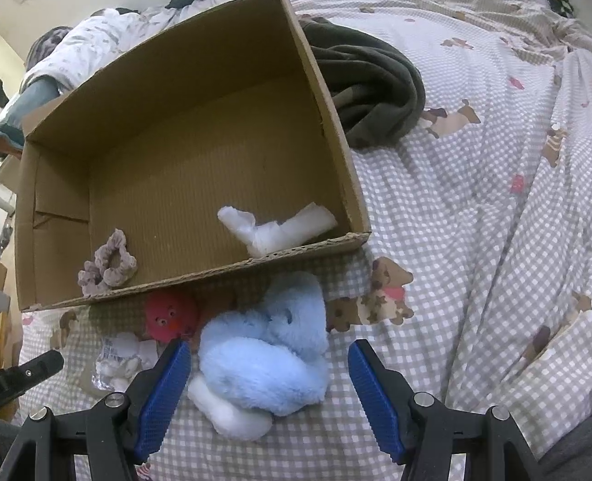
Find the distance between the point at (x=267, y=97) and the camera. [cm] 24 centimeters
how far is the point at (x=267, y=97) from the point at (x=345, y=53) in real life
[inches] 3 inches
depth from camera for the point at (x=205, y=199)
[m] 0.24 meters
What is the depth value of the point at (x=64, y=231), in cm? 23 centimeters
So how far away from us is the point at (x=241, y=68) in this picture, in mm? 215 millimeters
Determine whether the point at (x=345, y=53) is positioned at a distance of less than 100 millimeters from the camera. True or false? false
